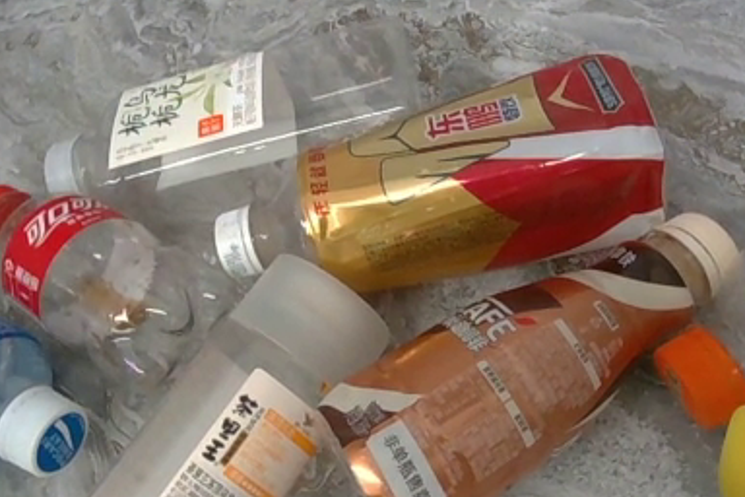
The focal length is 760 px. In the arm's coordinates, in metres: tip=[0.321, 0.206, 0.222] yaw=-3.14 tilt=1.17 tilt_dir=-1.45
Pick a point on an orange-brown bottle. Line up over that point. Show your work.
Orange-brown bottle: at (470, 404)
Spot straight below the gripper: below the picture
Offset right in the picture ≈ -0.001 m
Offset up in the picture ≈ 0.063 m
Picture right, in the arm's axes = (cos(yaw), sin(yaw)) = (cos(-3.14), sin(-3.14)) = (-1.000, -0.002)
Picture up, in the arm's axes = (-sin(yaw), cos(yaw)) = (0.002, -1.000)
Move = offset right · picture right + offset up · picture up = -0.001 · (-1.000, -0.002) + 0.063 · (0.002, -1.000) = (0.001, -0.063) m
Goal = tip + move = (0.321, 0.206) + (0.001, -0.063) = (0.322, 0.143) m
Length of the move = √(0.001² + (-0.063)²) = 0.063 m
Lined up already (within 0.02 m)? 0.063 ≥ 0.02, so no
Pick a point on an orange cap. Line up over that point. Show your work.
Orange cap: at (695, 364)
Spot straight below the gripper: below the picture
Offset right in the picture ≈ 0.072 m
Offset up in the picture ≈ 0.076 m
Picture right, in the arm's axes = (cos(yaw), sin(yaw)) = (cos(-3.14), sin(-3.14)) = (-1.000, -0.002)
Picture up, in the arm's axes = (-sin(yaw), cos(yaw)) = (0.002, -1.000)
Move = offset right · picture right + offset up · picture up = 0.072 · (-1.000, -0.002) + 0.076 · (0.002, -1.000) = (-0.072, -0.076) m
Goal = tip + move = (0.321, 0.206) + (-0.072, -0.076) = (0.249, 0.130) m
Length of the move = √((-0.072)² + (-0.076)²) = 0.105 m
Lined up already (within 0.02 m)? 0.105 ≥ 0.02, so no
